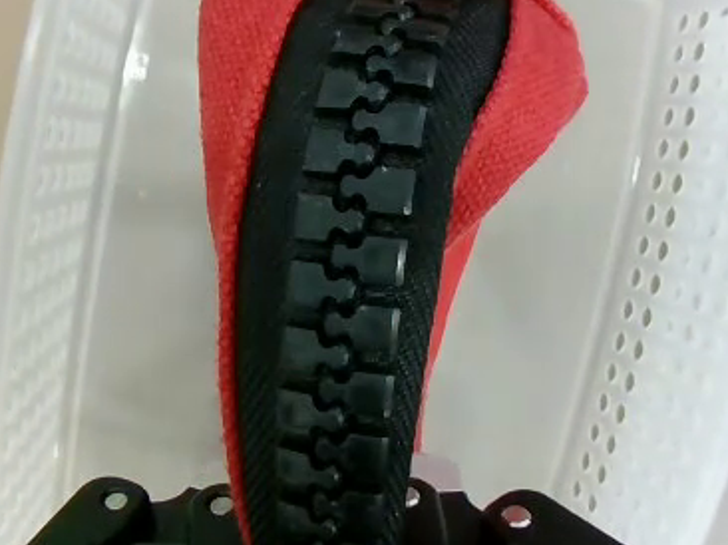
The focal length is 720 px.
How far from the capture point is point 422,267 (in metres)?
0.072

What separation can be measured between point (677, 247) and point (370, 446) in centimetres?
19.4

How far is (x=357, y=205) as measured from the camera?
0.233ft

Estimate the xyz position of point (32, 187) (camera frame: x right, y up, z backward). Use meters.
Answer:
(-0.079, 0.019, -0.159)

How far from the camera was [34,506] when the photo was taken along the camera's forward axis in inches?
8.33

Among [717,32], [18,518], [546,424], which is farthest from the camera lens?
[546,424]

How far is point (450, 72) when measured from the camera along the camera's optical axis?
0.248 ft

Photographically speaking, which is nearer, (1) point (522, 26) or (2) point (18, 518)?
(1) point (522, 26)

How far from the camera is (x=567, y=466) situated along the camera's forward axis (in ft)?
0.890

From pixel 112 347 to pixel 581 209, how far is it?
174mm

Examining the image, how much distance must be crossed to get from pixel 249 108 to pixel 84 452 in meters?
0.202

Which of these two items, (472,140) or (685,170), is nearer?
(472,140)

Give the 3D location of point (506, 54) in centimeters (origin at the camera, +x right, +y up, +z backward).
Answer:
(1.8, 2.7, -8.6)

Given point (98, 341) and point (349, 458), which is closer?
point (349, 458)

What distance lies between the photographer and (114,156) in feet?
0.738

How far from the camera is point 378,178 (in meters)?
0.070

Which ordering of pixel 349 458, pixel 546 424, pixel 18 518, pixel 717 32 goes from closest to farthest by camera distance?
1. pixel 349 458
2. pixel 18 518
3. pixel 717 32
4. pixel 546 424

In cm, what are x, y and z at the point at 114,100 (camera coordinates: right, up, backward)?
(-8.1, 5.5, -21.9)

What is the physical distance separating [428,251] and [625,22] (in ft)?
0.720

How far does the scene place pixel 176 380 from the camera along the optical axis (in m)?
0.241

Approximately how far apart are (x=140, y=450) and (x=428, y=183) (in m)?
0.205

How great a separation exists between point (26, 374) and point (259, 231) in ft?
0.451

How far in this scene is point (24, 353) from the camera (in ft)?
0.581
